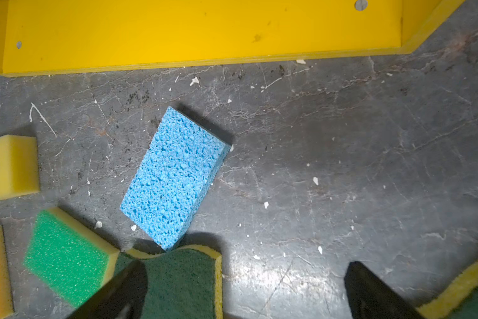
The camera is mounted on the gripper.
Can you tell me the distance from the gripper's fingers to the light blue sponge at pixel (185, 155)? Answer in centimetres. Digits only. 14.2
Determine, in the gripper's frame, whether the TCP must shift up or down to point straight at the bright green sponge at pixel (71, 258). down
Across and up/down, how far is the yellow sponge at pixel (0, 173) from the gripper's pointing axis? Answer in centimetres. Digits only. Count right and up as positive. (-30.5, -5.7)
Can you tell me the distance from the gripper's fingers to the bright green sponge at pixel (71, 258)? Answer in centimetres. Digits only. 25.3
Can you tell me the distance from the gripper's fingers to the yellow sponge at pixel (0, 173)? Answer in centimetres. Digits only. 35.2
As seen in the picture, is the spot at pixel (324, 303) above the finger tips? no
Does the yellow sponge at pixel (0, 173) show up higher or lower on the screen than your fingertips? higher
